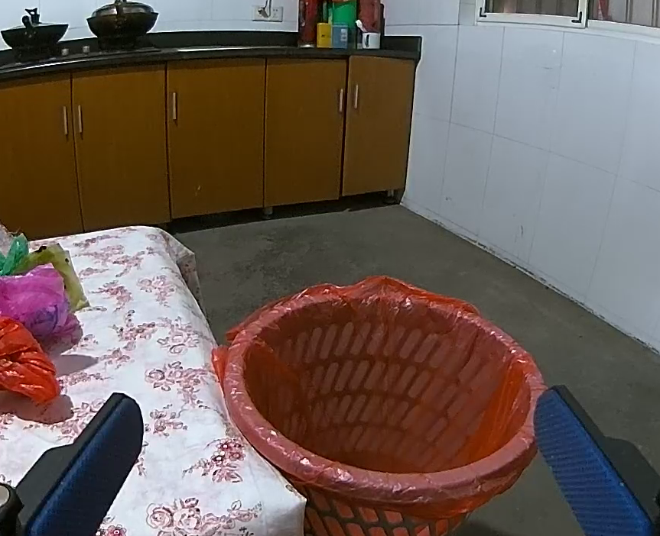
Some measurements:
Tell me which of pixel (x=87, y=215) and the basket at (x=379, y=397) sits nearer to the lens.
The basket at (x=379, y=397) is nearer.
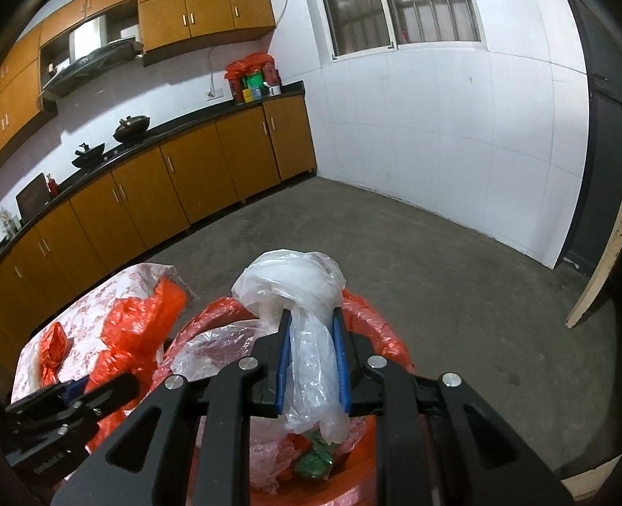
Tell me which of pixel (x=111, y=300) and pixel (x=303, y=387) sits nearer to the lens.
Pixel (x=303, y=387) is nearer.
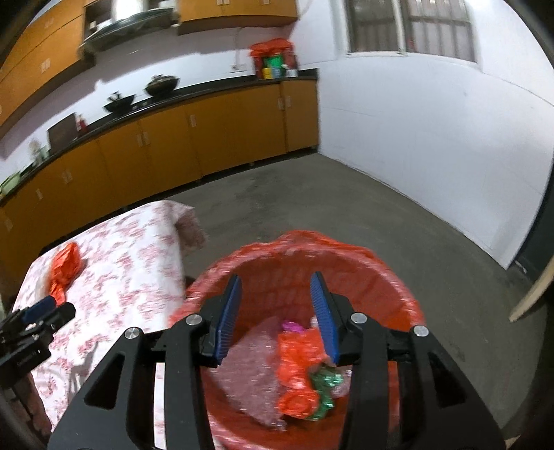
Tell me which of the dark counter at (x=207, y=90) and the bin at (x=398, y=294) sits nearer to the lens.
The bin is nearer.
